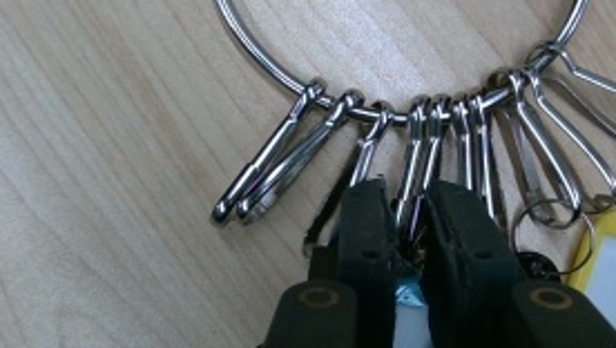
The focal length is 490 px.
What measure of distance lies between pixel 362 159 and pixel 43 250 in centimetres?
7.4

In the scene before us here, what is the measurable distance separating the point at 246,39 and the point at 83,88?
3.7 cm

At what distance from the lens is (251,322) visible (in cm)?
11.4

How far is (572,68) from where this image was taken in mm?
109

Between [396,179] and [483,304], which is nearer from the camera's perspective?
[483,304]

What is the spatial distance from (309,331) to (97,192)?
0.071m

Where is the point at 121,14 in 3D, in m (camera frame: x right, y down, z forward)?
(-0.040, -0.035, 0.113)

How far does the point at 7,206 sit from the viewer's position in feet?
0.375

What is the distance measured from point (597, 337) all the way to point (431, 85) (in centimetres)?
6.8

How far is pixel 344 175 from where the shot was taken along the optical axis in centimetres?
11.2

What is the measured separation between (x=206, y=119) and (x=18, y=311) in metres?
0.060

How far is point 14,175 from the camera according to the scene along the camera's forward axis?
0.114 meters

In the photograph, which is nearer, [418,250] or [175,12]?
[418,250]

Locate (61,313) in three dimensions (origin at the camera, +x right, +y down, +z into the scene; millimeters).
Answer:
(-55, 32, 115)

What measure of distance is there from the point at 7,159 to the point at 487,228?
0.337ft

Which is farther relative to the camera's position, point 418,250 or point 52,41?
point 52,41

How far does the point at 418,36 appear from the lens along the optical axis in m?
0.111

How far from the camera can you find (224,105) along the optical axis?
0.369 ft

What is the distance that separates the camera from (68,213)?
0.114 metres

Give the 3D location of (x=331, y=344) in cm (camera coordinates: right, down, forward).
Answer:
(0.3, 2.2, 6.1)

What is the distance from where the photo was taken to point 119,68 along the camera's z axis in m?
0.113
